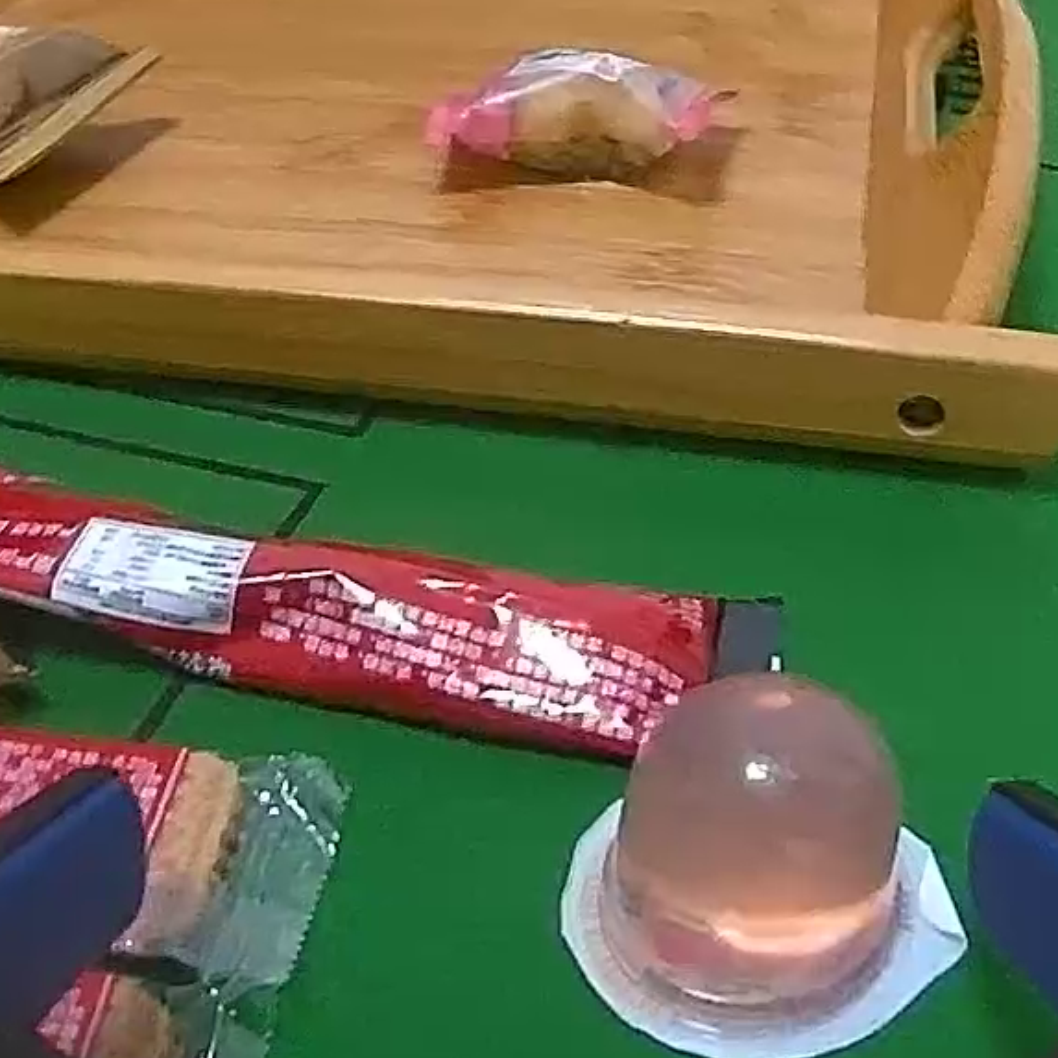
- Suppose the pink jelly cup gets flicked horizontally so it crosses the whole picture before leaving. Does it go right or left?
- left
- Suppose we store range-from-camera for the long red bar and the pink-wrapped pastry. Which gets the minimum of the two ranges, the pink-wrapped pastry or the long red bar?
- the long red bar
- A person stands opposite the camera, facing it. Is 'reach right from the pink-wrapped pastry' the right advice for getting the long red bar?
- yes
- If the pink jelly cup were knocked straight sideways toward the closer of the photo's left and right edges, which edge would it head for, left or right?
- right
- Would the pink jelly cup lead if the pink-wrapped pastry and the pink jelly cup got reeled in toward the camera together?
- yes
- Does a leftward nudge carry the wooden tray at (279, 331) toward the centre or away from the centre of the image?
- away from the centre
